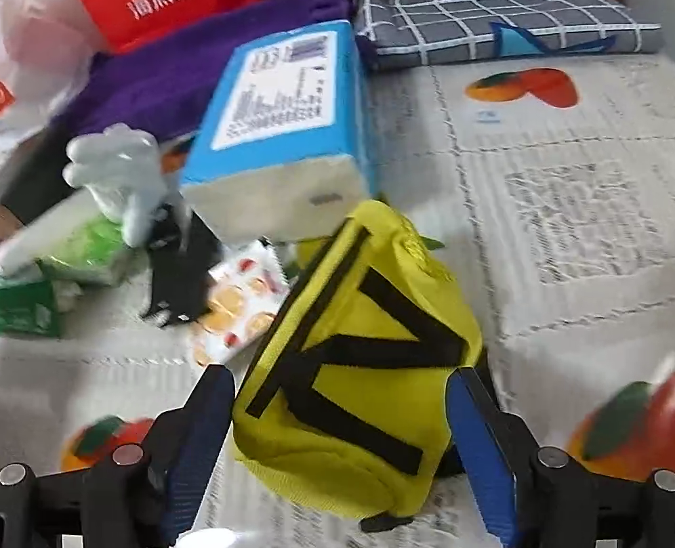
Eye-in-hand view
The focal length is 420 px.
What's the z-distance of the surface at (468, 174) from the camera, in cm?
22.1cm.
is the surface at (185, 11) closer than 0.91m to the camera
Yes.
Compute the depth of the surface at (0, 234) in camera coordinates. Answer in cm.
27.7cm.
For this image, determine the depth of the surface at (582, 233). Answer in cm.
18.0cm.
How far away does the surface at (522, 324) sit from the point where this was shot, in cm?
16.4cm.
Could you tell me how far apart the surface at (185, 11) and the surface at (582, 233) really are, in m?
0.506m.
